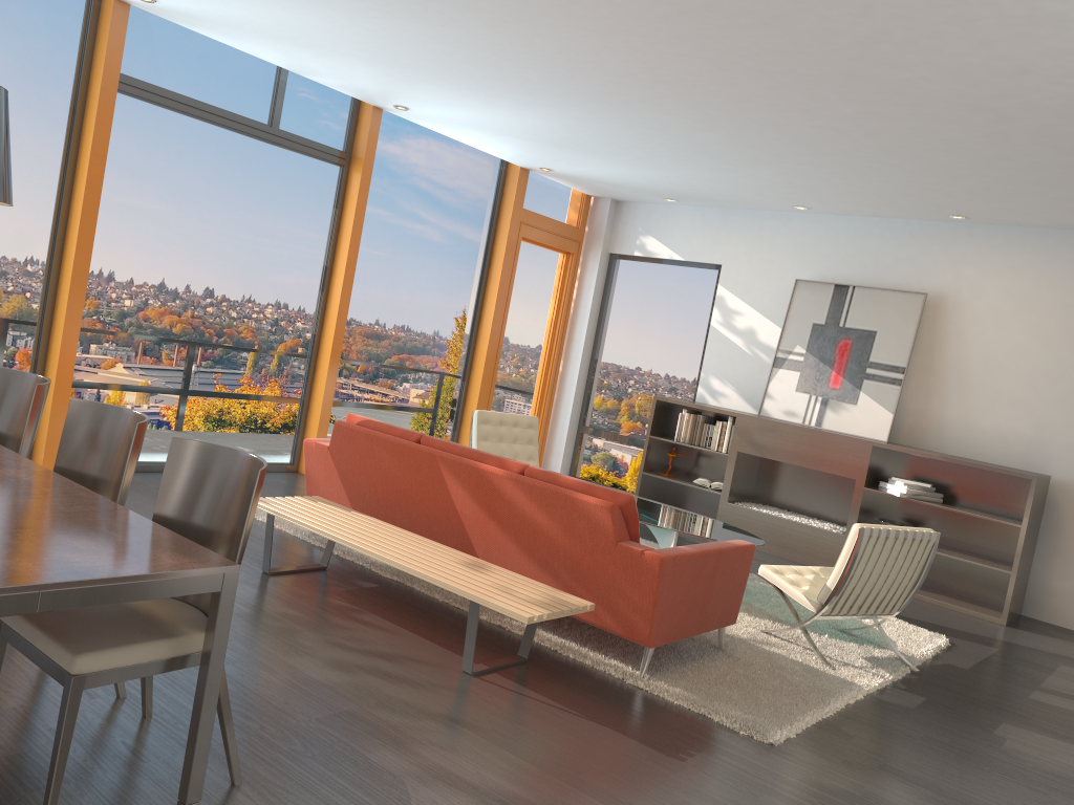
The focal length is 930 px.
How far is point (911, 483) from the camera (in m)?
7.690
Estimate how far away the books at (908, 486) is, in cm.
770.1
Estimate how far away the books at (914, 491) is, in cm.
770.3
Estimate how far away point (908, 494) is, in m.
7.686
